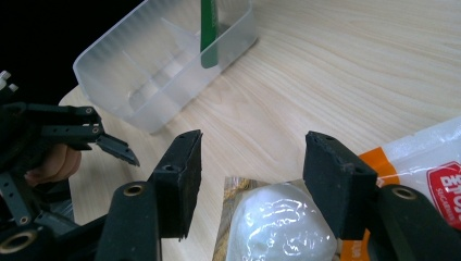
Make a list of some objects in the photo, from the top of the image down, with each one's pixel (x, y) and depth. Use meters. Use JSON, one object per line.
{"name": "clear plastic container", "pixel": [151, 63], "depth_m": 0.394}
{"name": "orange and white packet", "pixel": [427, 161], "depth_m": 0.137}
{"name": "clear plastic package", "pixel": [260, 221], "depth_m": 0.166}

